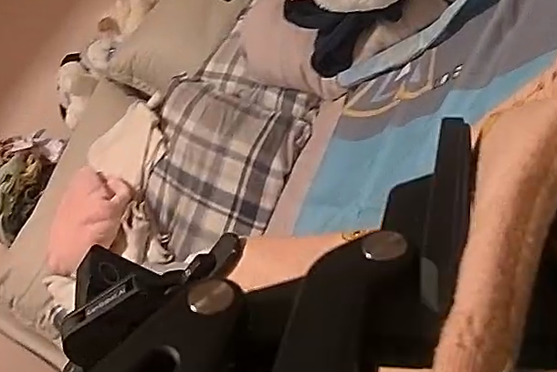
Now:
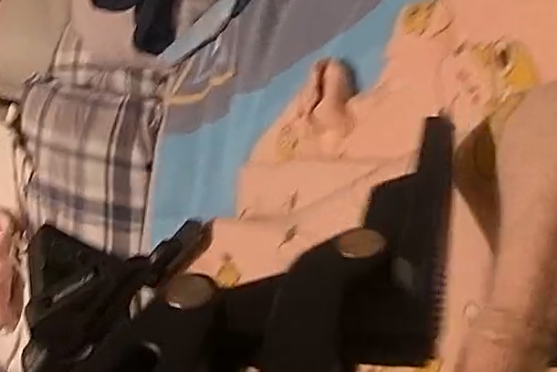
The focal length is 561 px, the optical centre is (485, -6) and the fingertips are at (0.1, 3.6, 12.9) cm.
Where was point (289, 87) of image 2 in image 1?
[519, 78]
